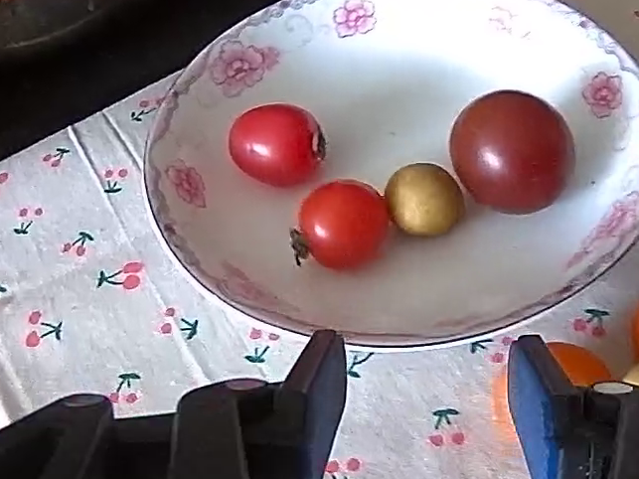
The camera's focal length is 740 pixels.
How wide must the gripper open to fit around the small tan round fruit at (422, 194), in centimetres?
roughly 2.5 cm
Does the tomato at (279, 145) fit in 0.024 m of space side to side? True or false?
false
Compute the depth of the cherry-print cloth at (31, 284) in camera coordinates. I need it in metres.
0.246 m from the camera.
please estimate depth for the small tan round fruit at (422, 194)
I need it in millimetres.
About 239 mm from the camera.
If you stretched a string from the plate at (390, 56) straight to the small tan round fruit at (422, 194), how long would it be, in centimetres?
Around 9.3 cm, point to point.
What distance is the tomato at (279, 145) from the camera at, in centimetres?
I'd estimate 25.4 cm.
